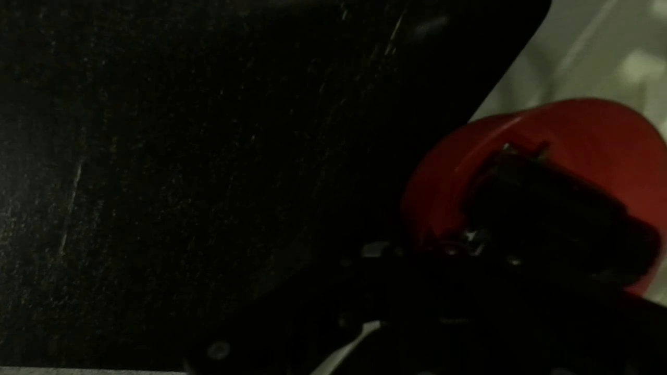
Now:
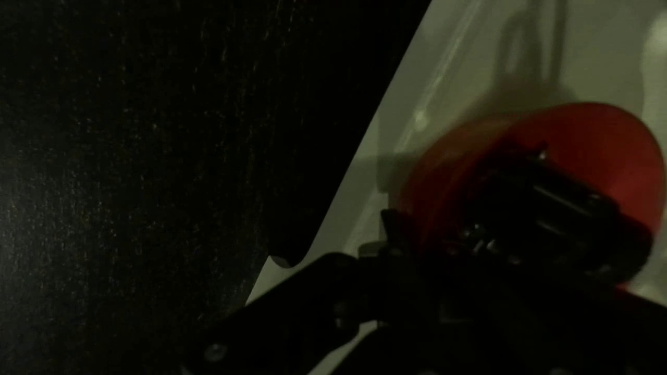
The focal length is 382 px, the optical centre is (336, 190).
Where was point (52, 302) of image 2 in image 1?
[125, 278]
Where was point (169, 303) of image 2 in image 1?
[221, 293]
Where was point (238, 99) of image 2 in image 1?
[322, 125]
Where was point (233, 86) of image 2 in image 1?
[320, 113]
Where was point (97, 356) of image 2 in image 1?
[148, 333]
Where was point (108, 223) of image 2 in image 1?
[191, 213]
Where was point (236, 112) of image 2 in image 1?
[318, 135]
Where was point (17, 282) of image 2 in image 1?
[103, 255]
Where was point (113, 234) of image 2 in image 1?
[193, 224]
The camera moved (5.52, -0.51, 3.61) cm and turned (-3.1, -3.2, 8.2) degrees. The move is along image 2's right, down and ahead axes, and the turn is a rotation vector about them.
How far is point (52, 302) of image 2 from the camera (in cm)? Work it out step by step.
Same point in image 1: (125, 278)
Lens distortion: small
Without the rotation = (125, 278) rotated by (3.1, 3.2, -8.2) degrees = (167, 281)
Parallax in x = 167 − 52 = 115 px
Pixels from centre = 167 − 336 = -169 px
Depth = (focal length × move right − pixels from centre × move ahead) / parallax = (382 × 5.52 − (-169) × 3.61) / 115 = (2108.64 − (-610.09)) / 115 = 2718.73 / 115 = 23.6 cm
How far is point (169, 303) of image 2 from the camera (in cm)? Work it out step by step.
Same point in image 1: (221, 293)
Lens distortion: small
Without the rotation = (221, 293) rotated by (3.1, 3.2, -8.2) degrees = (259, 283)
Parallax in x = 259 − 169 = 90 px
Pixels from centre = 259 − 336 = -77 px
Depth = (focal length × move right − pixels from centre × move ahead) / parallax = (382 × 5.52 − (-77) × 3.61) / 90 = (2108.64 − (-277.97)) / 90 = 2386.61 / 90 = 26.5 cm
